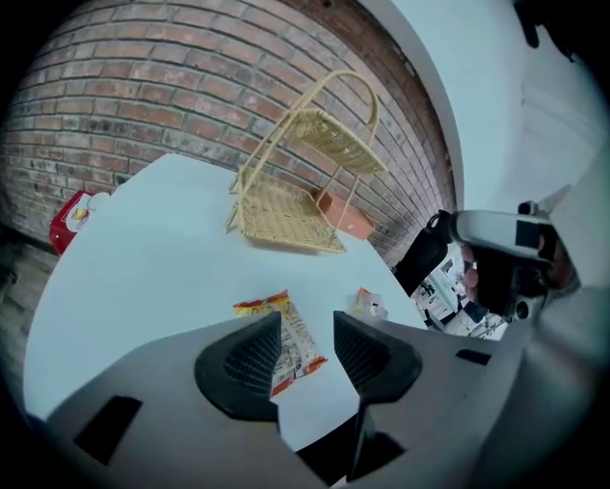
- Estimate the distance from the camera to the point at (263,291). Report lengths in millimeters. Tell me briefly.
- 195 millimeters.
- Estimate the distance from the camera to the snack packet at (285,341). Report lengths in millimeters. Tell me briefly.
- 128 millimeters.
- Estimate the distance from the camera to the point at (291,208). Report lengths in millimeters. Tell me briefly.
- 384 millimeters.
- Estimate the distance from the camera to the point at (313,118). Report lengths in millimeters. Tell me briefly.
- 137 millimeters.
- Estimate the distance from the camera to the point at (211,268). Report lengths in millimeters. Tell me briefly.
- 174 millimeters.
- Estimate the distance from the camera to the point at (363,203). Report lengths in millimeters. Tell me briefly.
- 702 millimeters.
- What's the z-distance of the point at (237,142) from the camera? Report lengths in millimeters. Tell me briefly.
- Roughly 358 millimeters.
